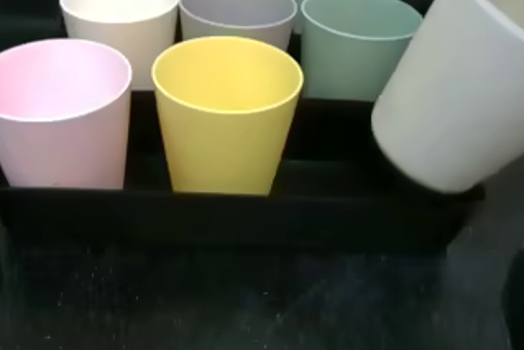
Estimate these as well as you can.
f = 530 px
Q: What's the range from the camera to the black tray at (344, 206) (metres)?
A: 0.273
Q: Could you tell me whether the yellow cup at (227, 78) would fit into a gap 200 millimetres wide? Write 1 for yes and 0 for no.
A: 1
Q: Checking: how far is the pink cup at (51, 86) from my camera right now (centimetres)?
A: 29.8
